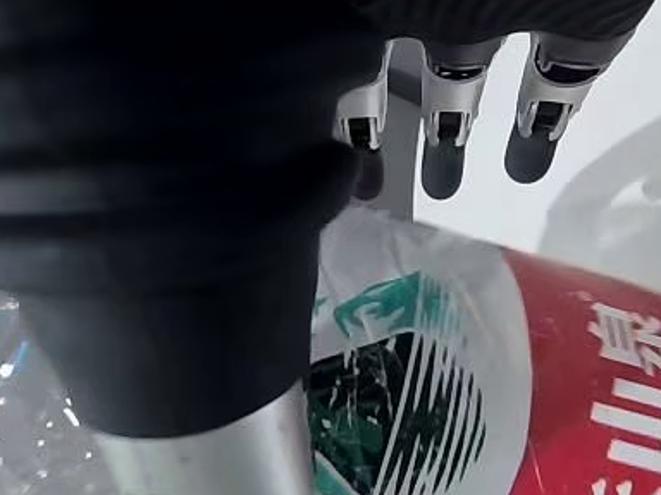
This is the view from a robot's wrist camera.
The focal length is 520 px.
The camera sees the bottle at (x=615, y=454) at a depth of 8.2 centimetres.
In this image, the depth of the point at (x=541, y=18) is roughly 7.3 centimetres.
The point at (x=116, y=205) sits 4.6 centimetres from the camera.
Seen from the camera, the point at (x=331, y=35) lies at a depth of 4.8 centimetres.
